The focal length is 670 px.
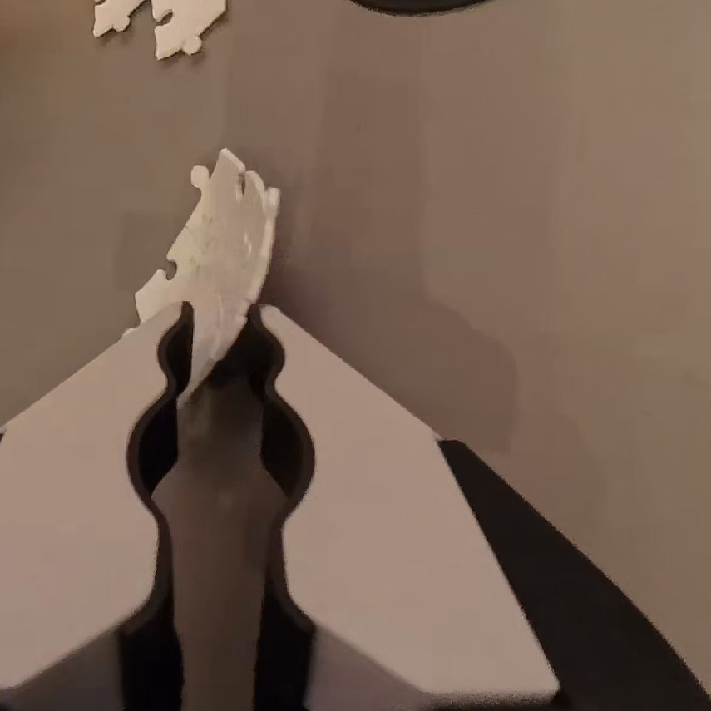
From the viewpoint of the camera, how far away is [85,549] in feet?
0.234

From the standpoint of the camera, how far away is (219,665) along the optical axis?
0.147m

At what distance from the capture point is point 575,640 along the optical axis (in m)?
0.074

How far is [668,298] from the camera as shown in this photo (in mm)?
130

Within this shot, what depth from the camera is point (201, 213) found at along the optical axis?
166 millimetres

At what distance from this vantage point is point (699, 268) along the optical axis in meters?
0.129

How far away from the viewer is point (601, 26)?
0.479 feet
